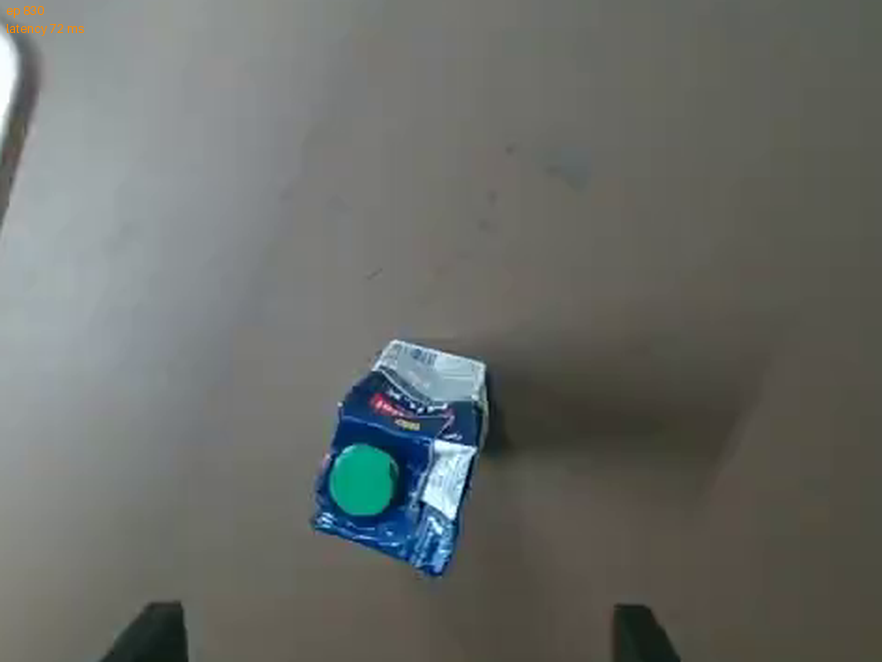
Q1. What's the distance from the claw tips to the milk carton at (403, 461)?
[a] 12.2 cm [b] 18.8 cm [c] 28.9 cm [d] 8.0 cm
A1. b

